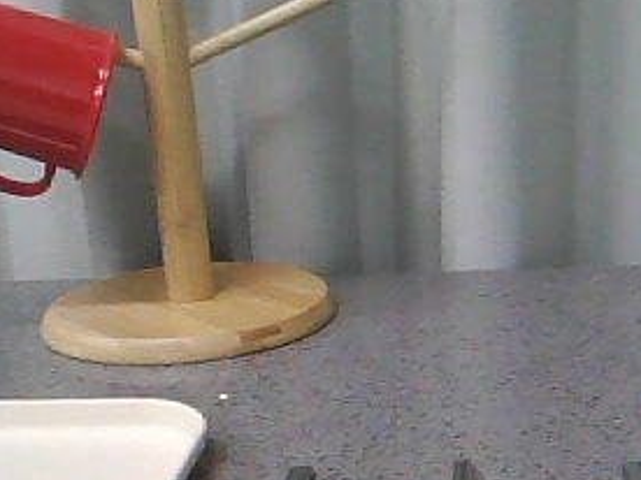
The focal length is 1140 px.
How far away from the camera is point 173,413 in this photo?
1.473ft

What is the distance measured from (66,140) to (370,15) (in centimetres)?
20.7

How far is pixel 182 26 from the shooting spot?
570 mm

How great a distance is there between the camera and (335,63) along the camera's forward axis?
2.189 ft

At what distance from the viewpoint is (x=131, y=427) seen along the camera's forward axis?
0.46 metres

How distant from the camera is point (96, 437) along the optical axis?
45.3 centimetres

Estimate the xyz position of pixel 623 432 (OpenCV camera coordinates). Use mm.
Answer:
(117, 74, 432)

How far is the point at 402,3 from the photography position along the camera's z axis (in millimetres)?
656

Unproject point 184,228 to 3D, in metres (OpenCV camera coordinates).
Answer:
(-0.069, -0.006, 0.589)

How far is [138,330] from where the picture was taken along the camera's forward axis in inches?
21.99

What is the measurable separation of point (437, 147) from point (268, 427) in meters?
0.26

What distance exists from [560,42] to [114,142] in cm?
26.6

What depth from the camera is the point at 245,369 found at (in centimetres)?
52.7

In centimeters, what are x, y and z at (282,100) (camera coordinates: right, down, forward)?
(-2.2, -7.9, 66.6)

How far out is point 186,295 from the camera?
0.60m

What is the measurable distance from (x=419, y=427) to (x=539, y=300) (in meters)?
0.18

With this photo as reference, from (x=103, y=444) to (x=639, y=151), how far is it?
36.7cm

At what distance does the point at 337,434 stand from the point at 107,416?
0.302ft
